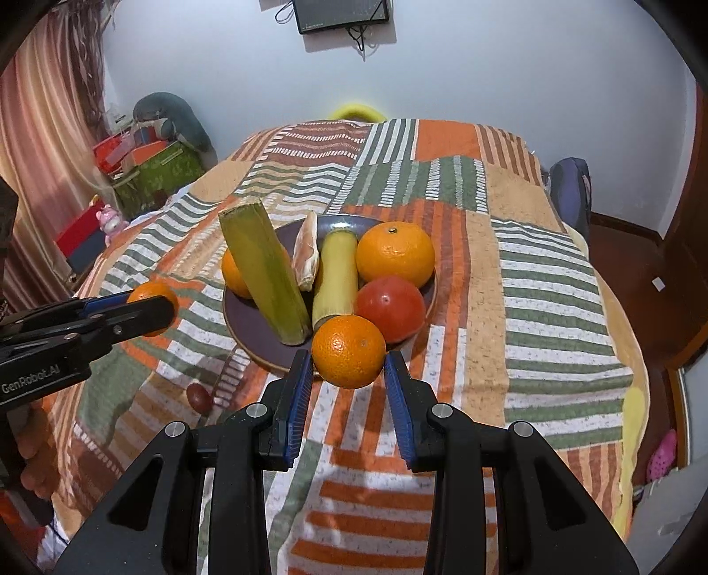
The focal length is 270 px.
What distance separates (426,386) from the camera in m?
0.09

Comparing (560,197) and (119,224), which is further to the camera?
(560,197)

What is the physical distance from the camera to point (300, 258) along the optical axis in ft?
0.75

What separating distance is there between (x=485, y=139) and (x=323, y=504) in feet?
1.82

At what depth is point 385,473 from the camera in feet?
0.48

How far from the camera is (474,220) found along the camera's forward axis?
30.2cm

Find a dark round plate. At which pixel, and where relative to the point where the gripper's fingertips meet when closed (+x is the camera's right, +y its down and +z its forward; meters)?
(252,327), offset (-0.079, -0.007, 0.091)

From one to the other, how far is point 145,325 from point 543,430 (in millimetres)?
260

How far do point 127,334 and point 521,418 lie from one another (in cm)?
24.8

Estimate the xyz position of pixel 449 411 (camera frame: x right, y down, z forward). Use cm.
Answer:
(3.2, 3.7, 7.6)

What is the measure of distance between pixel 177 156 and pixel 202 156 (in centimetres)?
19.8

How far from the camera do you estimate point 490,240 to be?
0.26m

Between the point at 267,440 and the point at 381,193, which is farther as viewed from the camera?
the point at 381,193

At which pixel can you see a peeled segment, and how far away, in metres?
(306, 257), 0.219 metres

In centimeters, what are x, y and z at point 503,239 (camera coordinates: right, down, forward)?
(17.3, -5.8, 26.0)

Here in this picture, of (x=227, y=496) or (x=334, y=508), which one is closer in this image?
(x=227, y=496)

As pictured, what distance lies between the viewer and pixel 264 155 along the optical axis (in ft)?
1.56

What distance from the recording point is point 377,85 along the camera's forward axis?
97.5 centimetres

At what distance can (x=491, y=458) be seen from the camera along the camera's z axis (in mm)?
61

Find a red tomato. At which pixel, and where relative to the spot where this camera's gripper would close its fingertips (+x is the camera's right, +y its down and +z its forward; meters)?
[390,308], offset (0.027, -0.026, 0.046)
